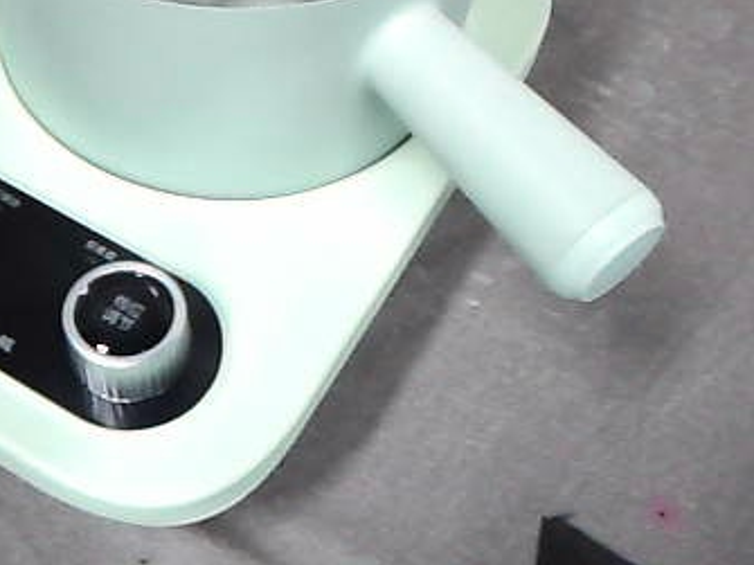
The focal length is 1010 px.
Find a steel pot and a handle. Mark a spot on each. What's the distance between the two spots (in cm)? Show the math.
Steel pot: pixel (194, 73), depth ≈ 26.0 cm
Handle: pixel (579, 219), depth ≈ 23.0 cm
Gap in the image plane ≈ 9.7 cm
Depth gap = 26.0 − 23.0 = 3.0 cm
Distance = √(gap in the image plane² + depth gap²) = √(9.7² + 3.0²) = 10.2 cm
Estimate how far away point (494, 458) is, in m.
0.331
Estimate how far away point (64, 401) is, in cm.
27.3
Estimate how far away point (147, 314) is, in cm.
26.7
